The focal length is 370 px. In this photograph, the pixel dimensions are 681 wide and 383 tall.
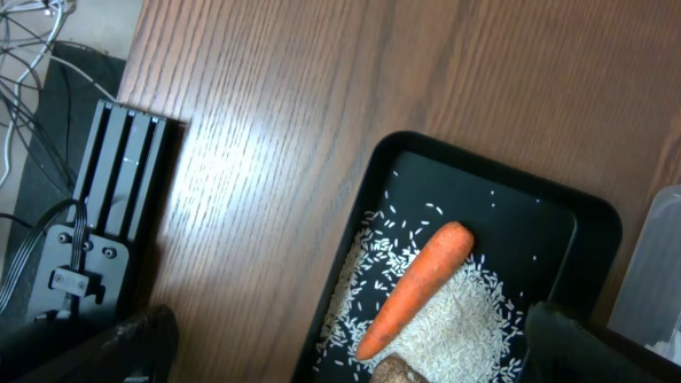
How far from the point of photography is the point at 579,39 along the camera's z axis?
290 mm

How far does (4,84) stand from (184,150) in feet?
4.12

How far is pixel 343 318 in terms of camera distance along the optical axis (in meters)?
0.31

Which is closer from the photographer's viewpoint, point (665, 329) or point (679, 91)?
point (665, 329)

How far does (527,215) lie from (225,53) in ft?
0.92

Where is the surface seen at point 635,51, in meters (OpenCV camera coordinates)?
(0.237, -0.113, 0.287)

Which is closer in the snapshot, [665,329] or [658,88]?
[665,329]

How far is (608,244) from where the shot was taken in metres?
0.26

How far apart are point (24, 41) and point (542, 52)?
1447 millimetres

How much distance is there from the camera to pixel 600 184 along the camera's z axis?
292 mm

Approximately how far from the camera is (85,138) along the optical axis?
3.755 ft

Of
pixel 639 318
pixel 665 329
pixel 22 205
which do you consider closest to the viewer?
pixel 665 329

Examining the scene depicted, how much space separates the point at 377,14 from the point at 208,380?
13.43 inches

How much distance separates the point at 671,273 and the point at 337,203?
24.9 centimetres

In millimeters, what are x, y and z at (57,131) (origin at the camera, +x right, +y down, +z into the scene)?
(-859, -183, 1149)

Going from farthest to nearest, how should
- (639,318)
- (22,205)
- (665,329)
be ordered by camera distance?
(22,205) → (639,318) → (665,329)

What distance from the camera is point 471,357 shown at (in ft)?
0.97

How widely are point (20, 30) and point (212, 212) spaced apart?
4.255 ft

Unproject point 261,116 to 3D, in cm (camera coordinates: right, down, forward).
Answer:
(-6.5, -6.2, 31.1)

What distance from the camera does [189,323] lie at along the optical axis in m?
0.32

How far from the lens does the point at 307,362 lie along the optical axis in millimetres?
313

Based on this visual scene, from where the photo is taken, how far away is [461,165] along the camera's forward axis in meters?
0.29
